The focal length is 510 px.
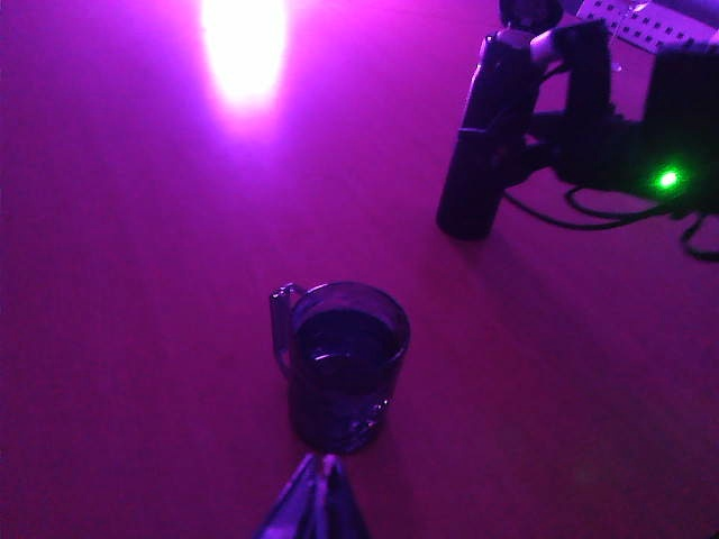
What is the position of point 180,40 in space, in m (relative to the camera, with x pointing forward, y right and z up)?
(0.876, -0.322, 0.393)

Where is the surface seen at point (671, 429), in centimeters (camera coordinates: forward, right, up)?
(41.4, 24.4, -12.8)

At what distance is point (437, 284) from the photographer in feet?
1.662

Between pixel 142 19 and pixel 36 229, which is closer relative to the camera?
pixel 36 229

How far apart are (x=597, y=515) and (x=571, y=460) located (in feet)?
0.132

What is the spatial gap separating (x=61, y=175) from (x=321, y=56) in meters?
0.520

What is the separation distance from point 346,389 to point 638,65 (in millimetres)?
1151

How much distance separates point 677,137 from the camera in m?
0.361

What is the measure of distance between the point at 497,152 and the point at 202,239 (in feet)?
0.975

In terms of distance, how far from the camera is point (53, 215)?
1.658ft

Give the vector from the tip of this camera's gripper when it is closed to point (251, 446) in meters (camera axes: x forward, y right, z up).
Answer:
(0.260, -0.073, -0.084)

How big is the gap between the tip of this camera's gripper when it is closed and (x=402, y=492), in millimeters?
275

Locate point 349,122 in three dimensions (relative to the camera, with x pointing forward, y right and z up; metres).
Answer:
(0.740, -0.028, 0.215)

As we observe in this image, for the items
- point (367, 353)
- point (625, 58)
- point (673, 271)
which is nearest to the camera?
point (367, 353)

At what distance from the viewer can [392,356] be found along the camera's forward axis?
0.329 meters

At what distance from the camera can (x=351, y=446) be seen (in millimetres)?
352

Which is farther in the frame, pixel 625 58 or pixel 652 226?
pixel 625 58

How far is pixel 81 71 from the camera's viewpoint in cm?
74.1

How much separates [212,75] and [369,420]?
0.653m

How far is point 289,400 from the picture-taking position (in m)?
0.357

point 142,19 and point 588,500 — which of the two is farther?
point 142,19

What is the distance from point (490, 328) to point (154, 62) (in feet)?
2.201

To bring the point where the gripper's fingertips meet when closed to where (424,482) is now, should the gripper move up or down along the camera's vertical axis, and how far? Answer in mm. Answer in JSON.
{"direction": "down", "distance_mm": 108}

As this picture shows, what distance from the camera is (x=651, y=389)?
443mm

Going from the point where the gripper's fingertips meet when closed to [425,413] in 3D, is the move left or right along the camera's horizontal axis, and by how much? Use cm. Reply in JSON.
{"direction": "right", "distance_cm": 5.2}

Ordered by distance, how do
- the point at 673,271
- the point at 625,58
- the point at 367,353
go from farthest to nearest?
1. the point at 625,58
2. the point at 673,271
3. the point at 367,353

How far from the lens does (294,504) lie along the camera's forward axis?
83mm
